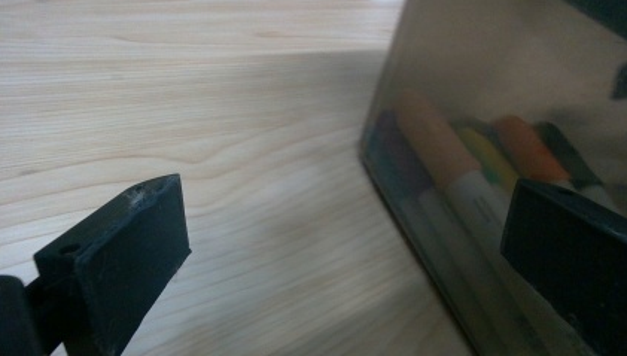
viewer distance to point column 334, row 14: 28.5 cm
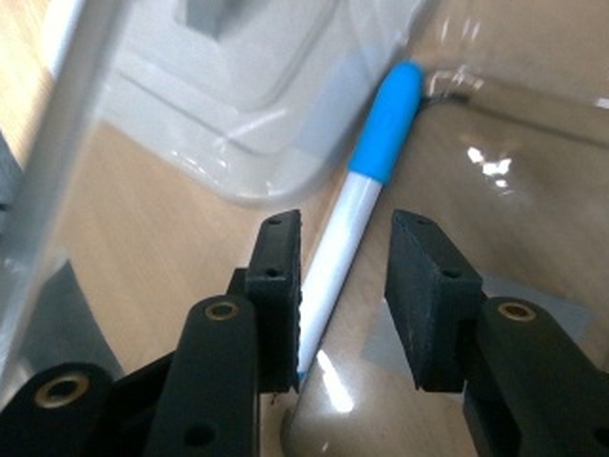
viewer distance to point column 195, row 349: 6.3 cm
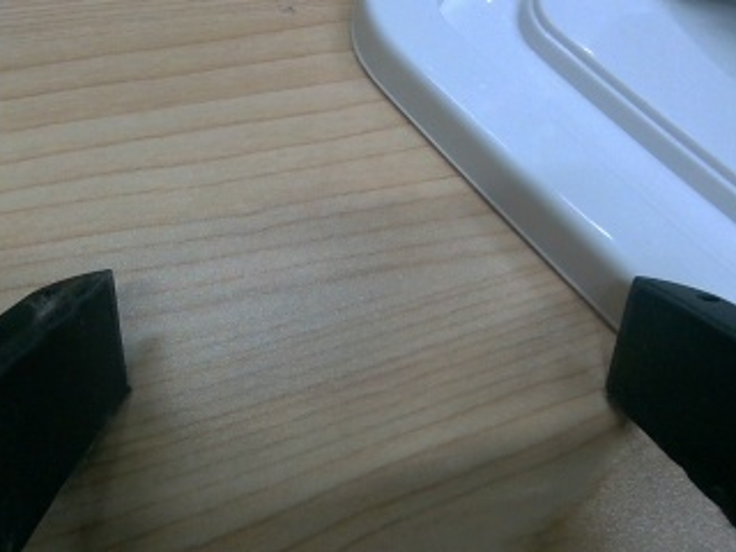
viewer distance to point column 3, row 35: 13.1 cm
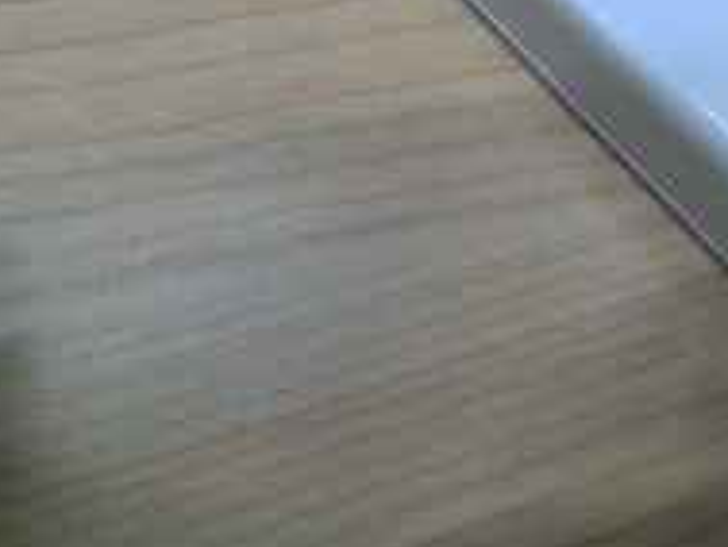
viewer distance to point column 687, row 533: 10.0 cm
